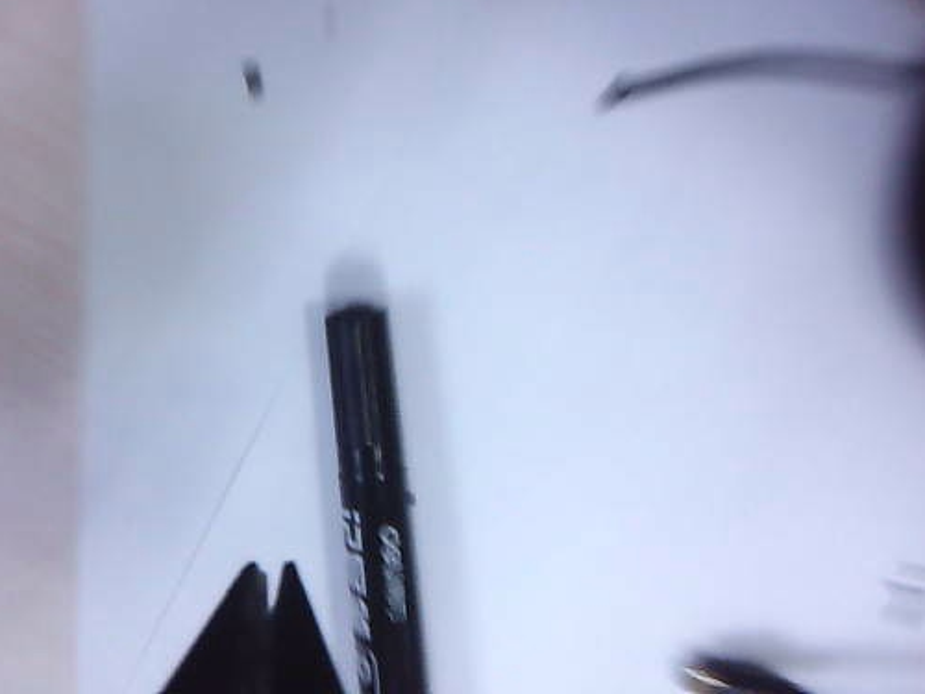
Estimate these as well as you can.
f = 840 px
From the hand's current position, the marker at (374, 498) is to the right.
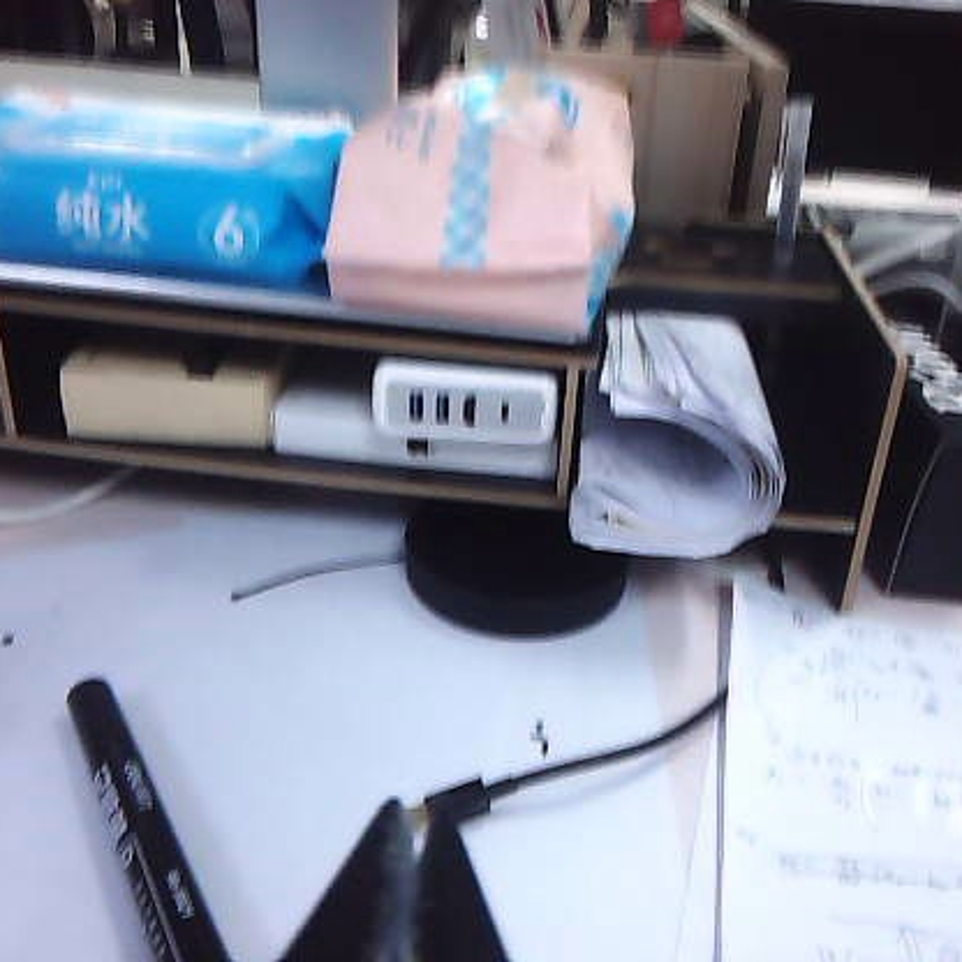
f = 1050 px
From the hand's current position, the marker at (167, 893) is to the left.
